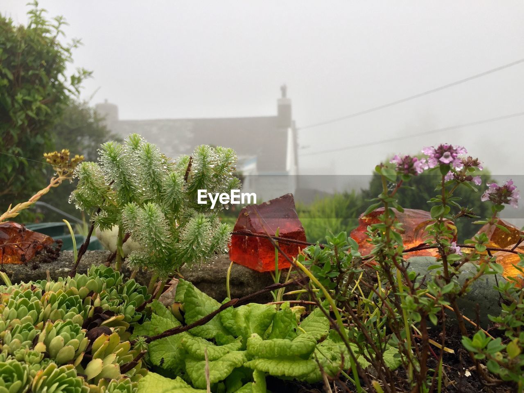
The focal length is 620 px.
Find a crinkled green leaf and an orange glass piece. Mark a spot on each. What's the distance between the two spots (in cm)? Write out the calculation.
Crinkled green leaf: pixel (284, 367), depth: about 32.6 cm
Orange glass piece: pixel (407, 232), depth: about 46.1 cm
Difference across the image: about 11.5 cm
Depth difference = 46.1 - 32.6 = 13.5 cm
Total distance = sqrt(difference across the image^2 + depth difference^2) = sqrt(11.5^2 + 13.5^2) = 17.7 cm
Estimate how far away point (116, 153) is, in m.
0.368
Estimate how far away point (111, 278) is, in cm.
38.1
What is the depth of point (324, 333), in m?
0.366
